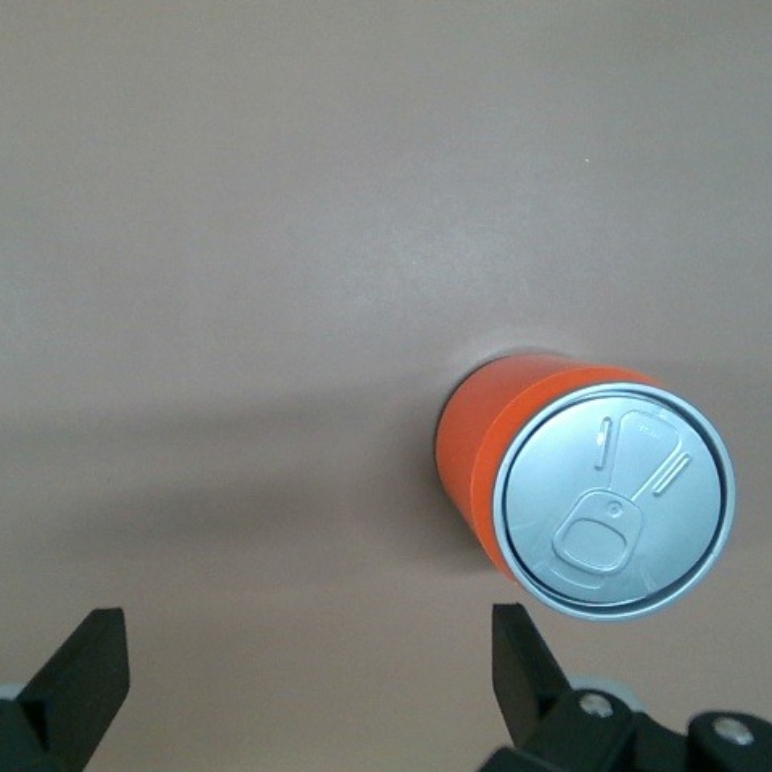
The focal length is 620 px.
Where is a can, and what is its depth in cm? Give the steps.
Position in the image: (589, 478)
Edge pixels: (510, 578), (654, 380)
Apparent span = √((654 - 510)² + (578 - 380)²) = 245 px
Physical span ≈ 16.4 cm
Distance = focal length · physical span / apparent span = 620 · 16.4 / 245 = 41.5 cm
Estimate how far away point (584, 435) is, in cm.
41.4
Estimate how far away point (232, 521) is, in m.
0.625
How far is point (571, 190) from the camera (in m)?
0.590
